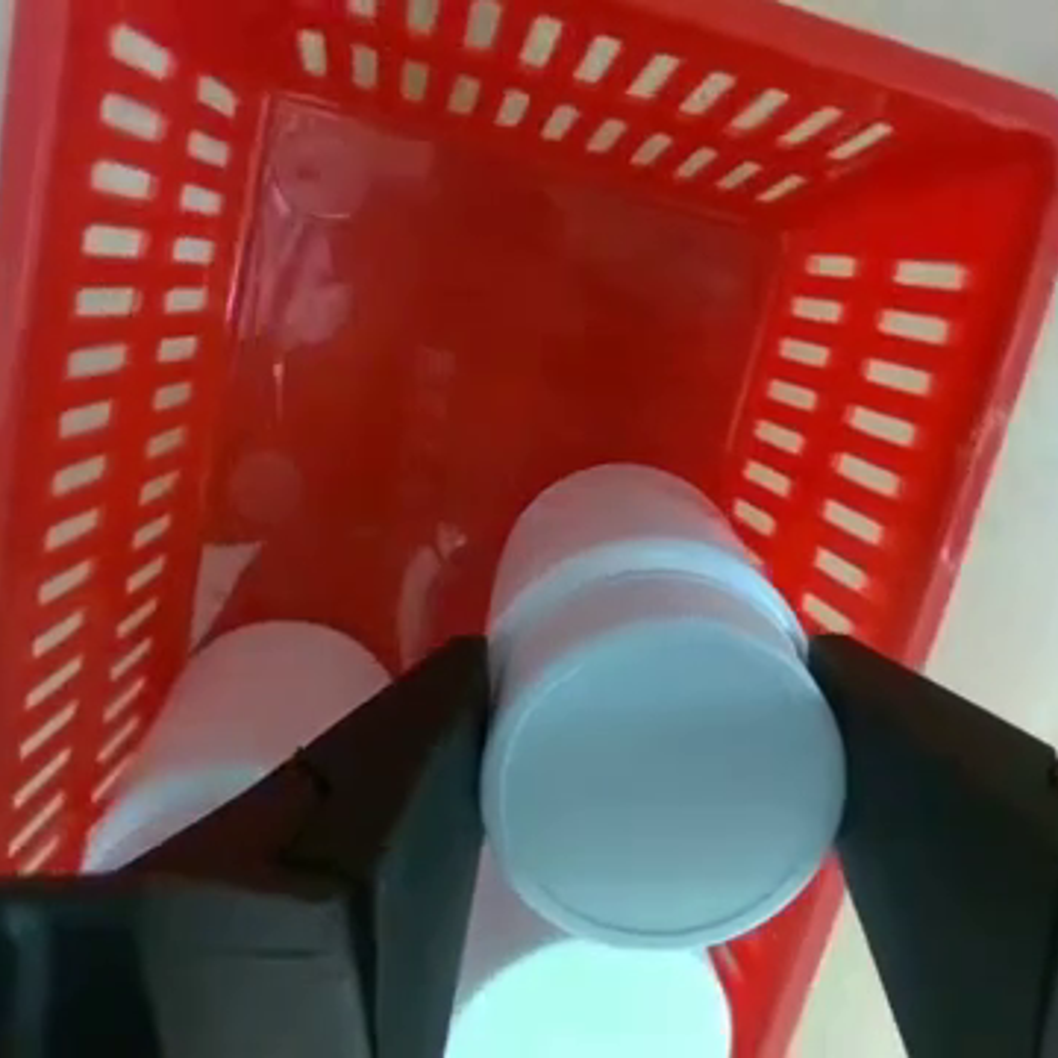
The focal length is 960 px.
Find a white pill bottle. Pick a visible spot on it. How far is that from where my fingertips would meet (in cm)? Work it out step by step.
Where the fingertips would meet: at (673, 687), depth ~ 10.9 cm
White pill bottle: at (656, 771), depth ~ 8.7 cm
Ahead = object depth - fingertip depth = 8.7 - 10.9 = -2.2 cm
Right of the fingertips ~ -0.4 cm
Down from the fingertips ~ 0.4 cm
Total distance = sqrt(ahead**2 + right**2 + down**2) = sqrt((-2.2)**2 + (-0.4)**2 + 0.4**2) = 2.3 cm
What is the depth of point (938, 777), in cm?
7.5
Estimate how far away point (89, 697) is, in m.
0.14
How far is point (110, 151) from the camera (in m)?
0.12
